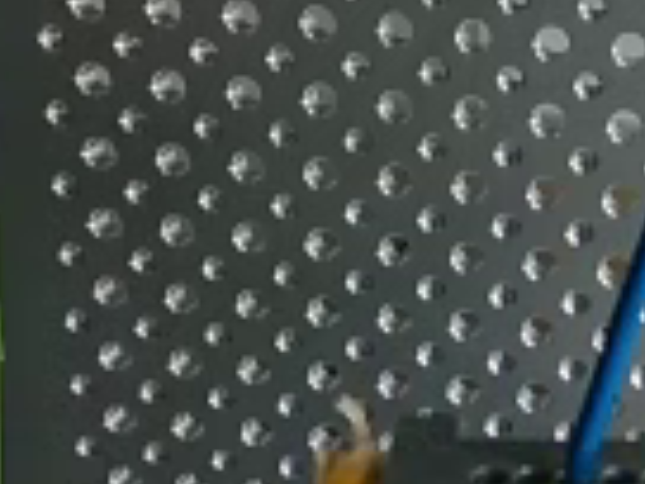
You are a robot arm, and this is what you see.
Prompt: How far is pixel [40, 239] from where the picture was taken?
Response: 41.6 centimeters.

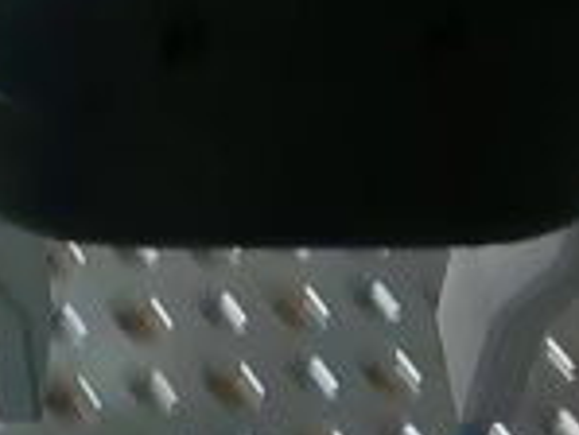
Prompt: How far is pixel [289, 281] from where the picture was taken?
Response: 21.4 centimeters.

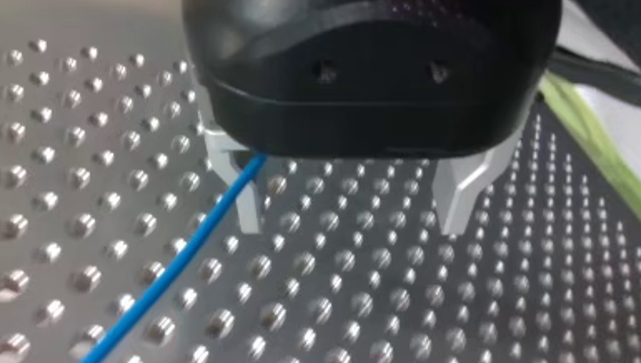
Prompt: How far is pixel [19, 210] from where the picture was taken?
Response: 16.3 centimeters.

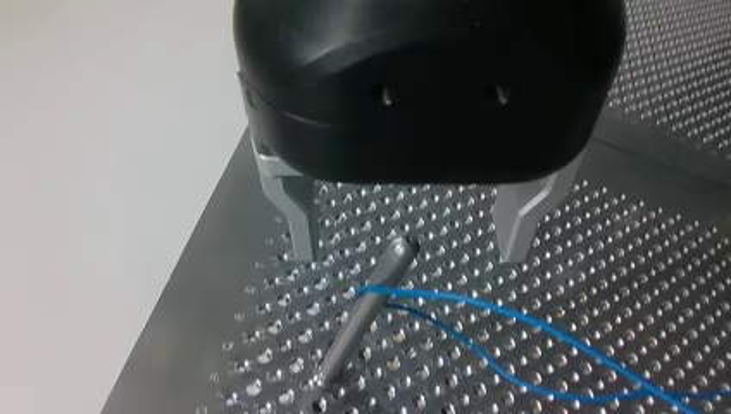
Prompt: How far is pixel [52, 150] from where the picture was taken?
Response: 36.2 centimeters.

